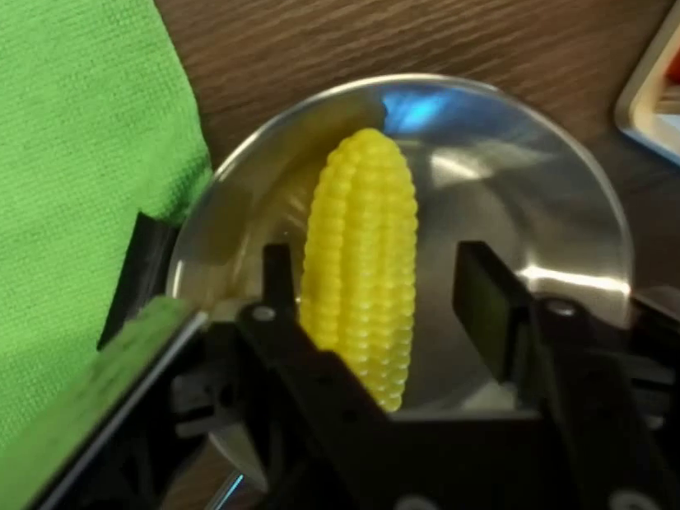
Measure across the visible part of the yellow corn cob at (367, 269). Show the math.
True size ~ 3.1 cm
Edges: (304, 265), (414, 272)
Size in pixels = sqrt((414 - 304)**2 + (272 - 265)**2) = 110 px
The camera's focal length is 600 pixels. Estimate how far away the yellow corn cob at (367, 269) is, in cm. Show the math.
Depth = focal length * true size / size in pixels = 600 * 3.1 / 110 = 16.9 cm
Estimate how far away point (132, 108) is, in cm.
18.3
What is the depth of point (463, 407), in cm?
20.1
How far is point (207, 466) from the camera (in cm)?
21.2
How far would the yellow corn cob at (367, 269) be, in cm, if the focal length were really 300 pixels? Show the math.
Depth = focal length * true size / size in pixels = 300 * 3.1 / 110 = 8.5 cm
